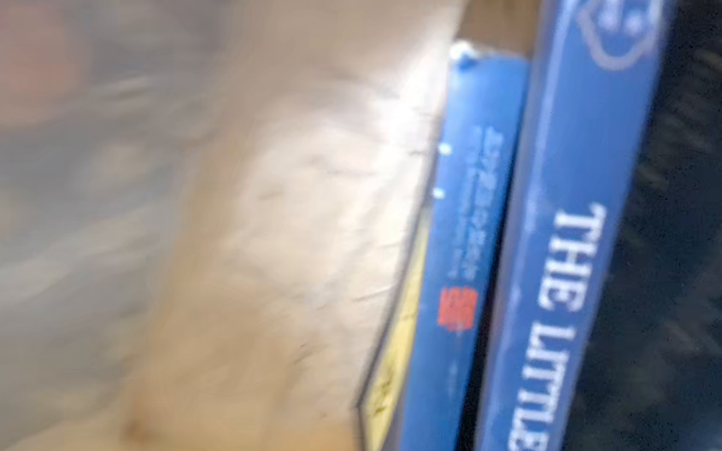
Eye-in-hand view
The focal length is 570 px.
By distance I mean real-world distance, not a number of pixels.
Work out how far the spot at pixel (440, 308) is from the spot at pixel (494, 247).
around 1.2 cm
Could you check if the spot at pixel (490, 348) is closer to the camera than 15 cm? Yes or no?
yes
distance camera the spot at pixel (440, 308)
around 7.5 cm
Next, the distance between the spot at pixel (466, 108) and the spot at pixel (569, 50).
around 1.8 cm
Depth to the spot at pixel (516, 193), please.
around 5.9 cm
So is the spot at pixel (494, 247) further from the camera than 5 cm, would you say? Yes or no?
yes
